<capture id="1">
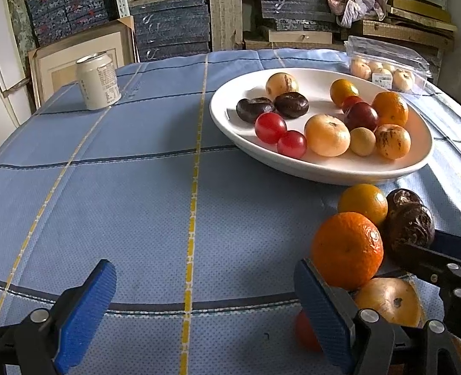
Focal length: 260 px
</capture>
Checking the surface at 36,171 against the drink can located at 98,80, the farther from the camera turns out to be the drink can located at 98,80.
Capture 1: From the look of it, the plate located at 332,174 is 182 mm from the camera.
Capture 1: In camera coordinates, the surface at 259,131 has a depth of 246 mm.
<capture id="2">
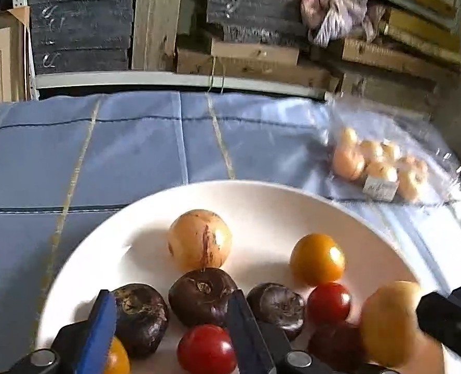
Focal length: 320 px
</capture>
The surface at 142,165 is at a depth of 321 mm.
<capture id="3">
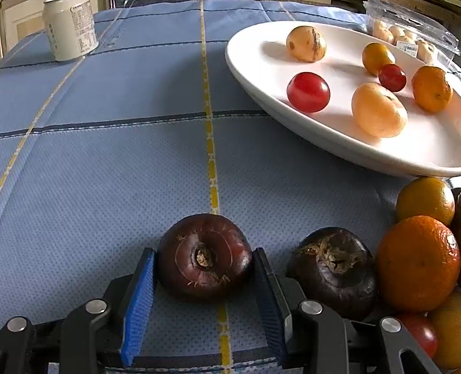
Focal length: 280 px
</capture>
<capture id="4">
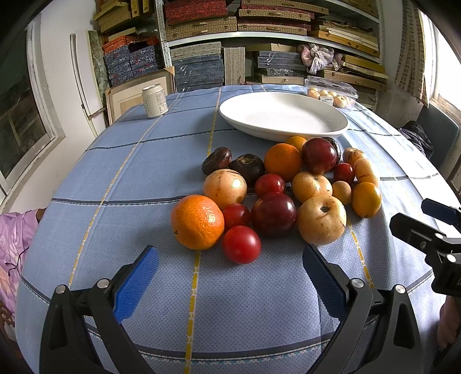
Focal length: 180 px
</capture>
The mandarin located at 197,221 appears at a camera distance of 130 mm.
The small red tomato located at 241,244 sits 131 mm from the camera.
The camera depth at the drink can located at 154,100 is 392 mm.
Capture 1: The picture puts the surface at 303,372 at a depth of 115 mm.
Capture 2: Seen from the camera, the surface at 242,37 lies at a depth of 1112 mm.
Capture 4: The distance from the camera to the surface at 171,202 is 202 mm.
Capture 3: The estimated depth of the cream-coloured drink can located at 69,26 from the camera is 247 mm.
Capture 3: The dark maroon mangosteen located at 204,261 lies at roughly 114 mm from the camera.
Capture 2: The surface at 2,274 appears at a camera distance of 186 mm.
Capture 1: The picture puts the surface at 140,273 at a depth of 168 mm.
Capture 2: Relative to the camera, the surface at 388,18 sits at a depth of 1066 mm.
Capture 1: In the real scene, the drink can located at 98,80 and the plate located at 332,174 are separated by 361 mm, point to point.
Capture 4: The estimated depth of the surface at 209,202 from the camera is 143 mm.
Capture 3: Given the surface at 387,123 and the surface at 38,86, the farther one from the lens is the surface at 38,86.
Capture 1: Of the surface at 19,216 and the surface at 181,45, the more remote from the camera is the surface at 181,45.
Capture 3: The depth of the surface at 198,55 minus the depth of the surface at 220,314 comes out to 165 mm.
